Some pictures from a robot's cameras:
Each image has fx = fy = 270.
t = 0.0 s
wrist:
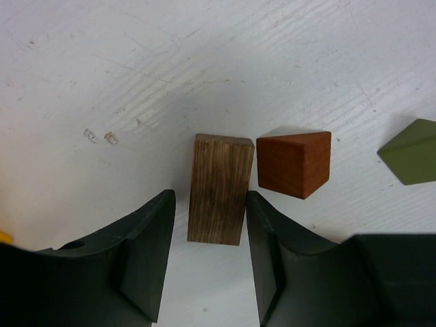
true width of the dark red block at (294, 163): 3.9 cm
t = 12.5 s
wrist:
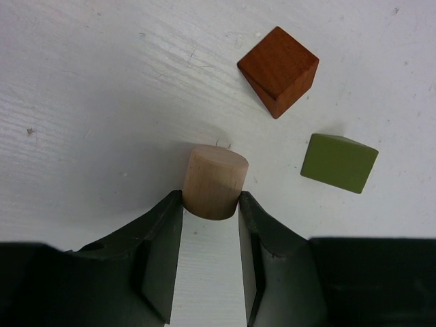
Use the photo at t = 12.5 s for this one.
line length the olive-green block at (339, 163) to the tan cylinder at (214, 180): 8.5 cm
